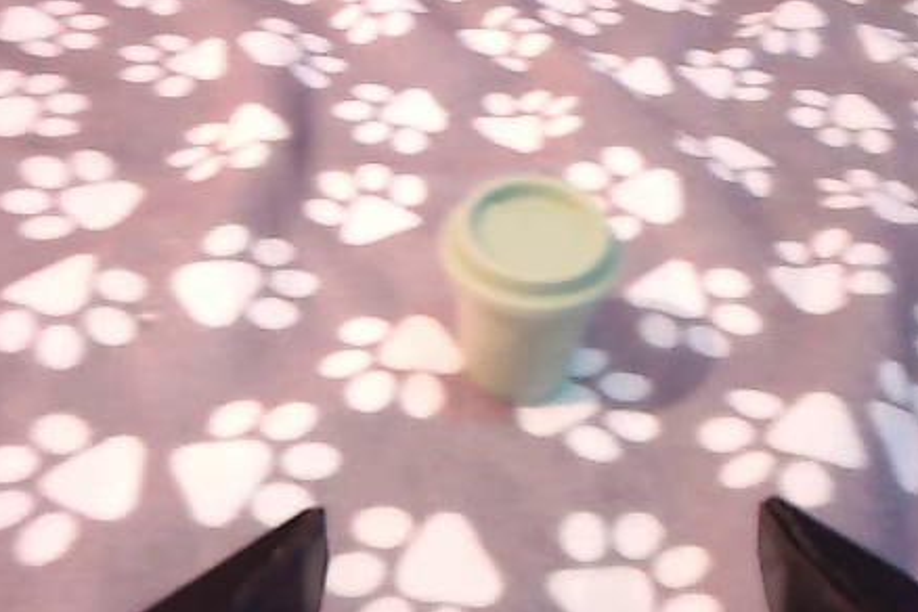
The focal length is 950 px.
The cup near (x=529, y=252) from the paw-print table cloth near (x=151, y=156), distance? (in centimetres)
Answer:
That's roughly 13.0 centimetres.
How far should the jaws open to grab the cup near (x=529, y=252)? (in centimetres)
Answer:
3.3 centimetres
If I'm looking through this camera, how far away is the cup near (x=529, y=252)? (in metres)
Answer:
Estimated at 0.187 metres.
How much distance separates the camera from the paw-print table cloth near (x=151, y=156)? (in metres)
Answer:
Roughly 0.263 metres from the viewpoint.
